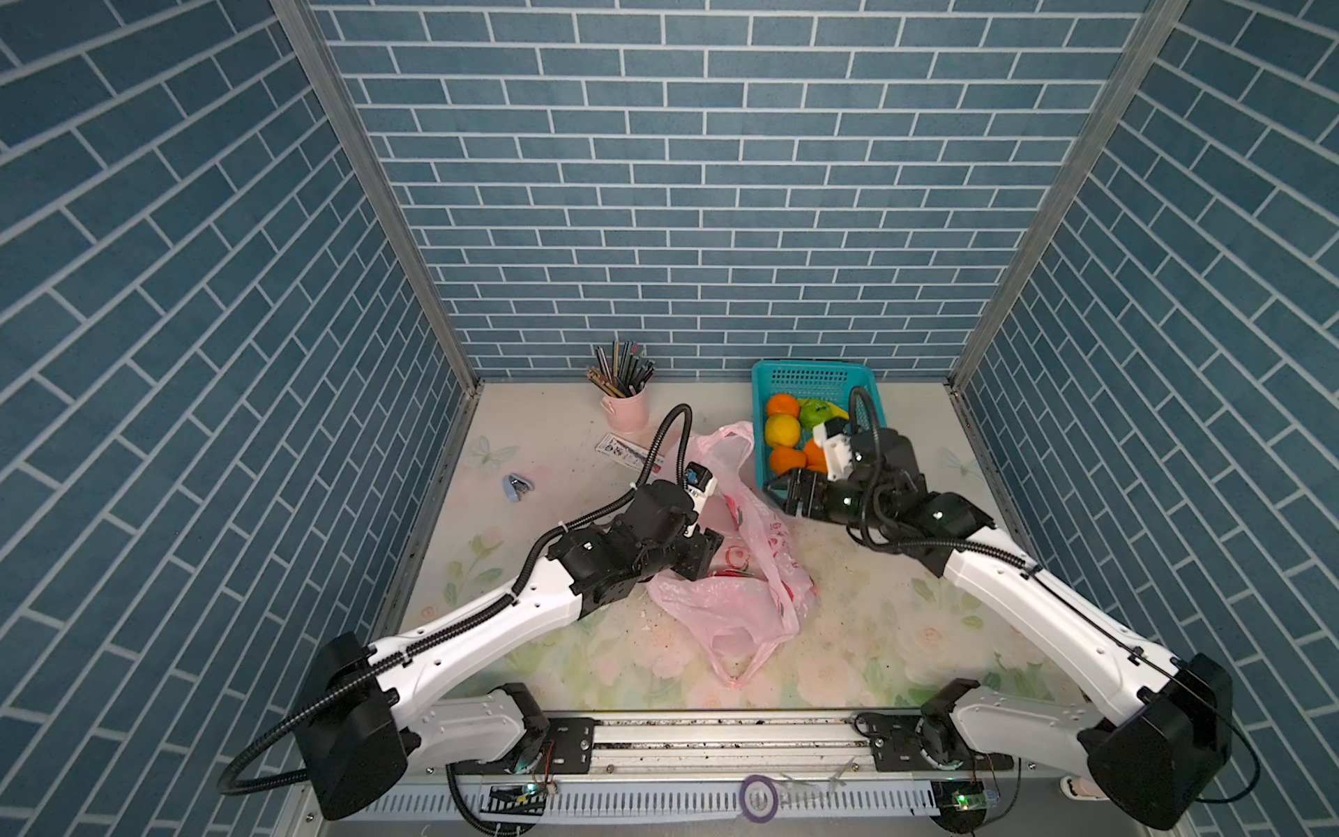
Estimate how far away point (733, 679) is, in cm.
79.7
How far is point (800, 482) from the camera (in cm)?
68.7
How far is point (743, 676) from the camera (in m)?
0.80
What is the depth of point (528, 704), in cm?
67.2
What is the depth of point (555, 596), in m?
0.50
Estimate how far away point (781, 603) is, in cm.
79.7
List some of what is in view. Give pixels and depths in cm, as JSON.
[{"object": "small blue clip", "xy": [515, 486], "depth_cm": 101.8}, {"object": "pink pencil cup", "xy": [619, 411], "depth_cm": 106.4}]
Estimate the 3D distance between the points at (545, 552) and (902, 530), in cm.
38.8
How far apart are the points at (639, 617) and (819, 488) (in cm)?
40.5
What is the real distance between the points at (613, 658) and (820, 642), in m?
0.34
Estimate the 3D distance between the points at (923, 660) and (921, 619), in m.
0.07
